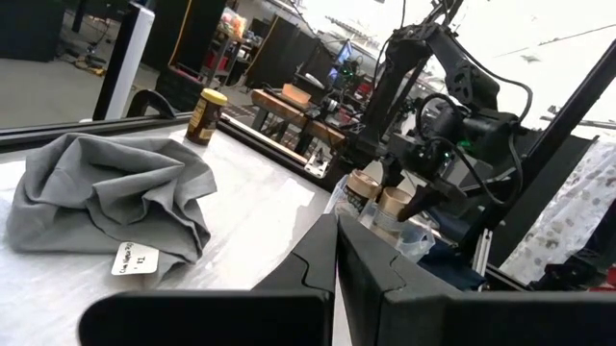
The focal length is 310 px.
1. Which of the two, the spot at pixel (20, 297) or the spot at pixel (92, 110), is further from the camera? Return JSON.
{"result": "spot at pixel (92, 110)"}
2. Which of the two, the spot at pixel (427, 174) or the spot at pixel (397, 93), is further from the camera? Return JSON.
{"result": "spot at pixel (397, 93)"}
3. Which of the two, the spot at pixel (139, 170) or the spot at pixel (391, 89), is further from the camera? Return JSON.
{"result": "spot at pixel (391, 89)"}
4. how far apart the spot at pixel (20, 297) and the spot at pixel (92, 110)
Give it in meters. Return JSON.
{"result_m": 2.874}
